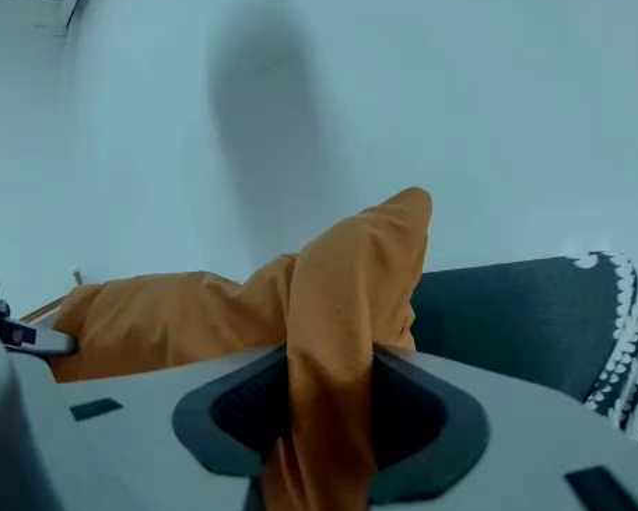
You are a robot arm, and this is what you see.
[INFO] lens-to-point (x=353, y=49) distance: 0.223 m
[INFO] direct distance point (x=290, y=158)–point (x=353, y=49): 0.190 m
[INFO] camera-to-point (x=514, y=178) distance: 0.204 m
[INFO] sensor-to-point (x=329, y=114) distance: 0.272 m
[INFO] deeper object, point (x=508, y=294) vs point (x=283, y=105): Point (x=283, y=105)
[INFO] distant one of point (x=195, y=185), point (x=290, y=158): Point (x=195, y=185)
